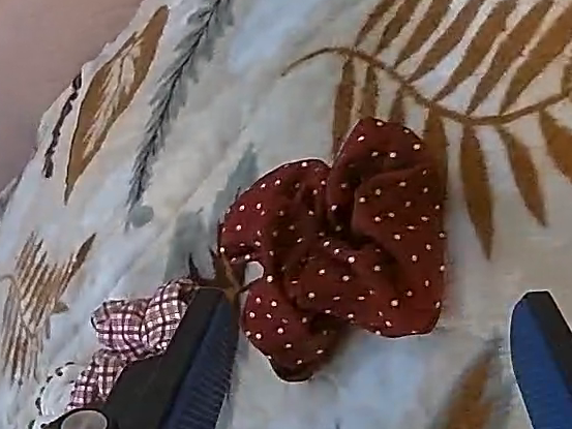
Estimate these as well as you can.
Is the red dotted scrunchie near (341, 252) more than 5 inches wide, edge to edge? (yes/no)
No.
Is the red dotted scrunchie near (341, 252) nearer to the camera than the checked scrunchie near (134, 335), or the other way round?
The red dotted scrunchie.
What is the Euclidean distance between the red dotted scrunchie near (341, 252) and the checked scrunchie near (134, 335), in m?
0.13 metres.
